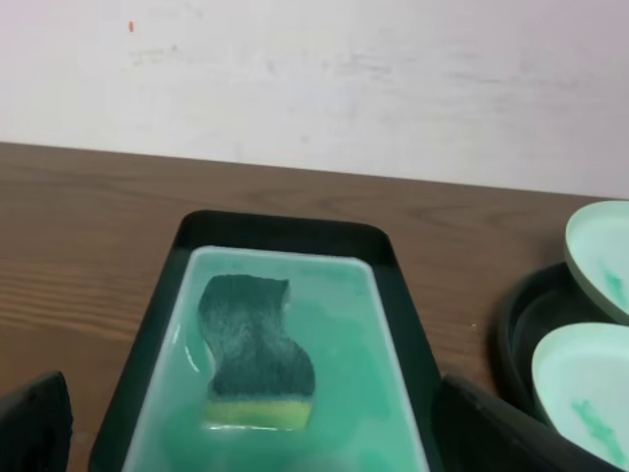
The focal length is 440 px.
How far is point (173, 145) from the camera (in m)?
0.601
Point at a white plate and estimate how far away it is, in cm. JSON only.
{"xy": [605, 364], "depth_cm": 31.9}
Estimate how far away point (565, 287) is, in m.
0.397
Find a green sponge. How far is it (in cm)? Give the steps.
Position in the image: (263, 384)
Edges: (212, 354), (302, 349)
Apparent size = sqrt((302 - 212)^2 + (354 - 349)^2) = 90 px
Physical size: about 6.5 cm
Depth = focal length * physical size / apparent size = 440 * 6.5 / 90 = 31.8 cm
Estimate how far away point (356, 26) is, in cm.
50.3
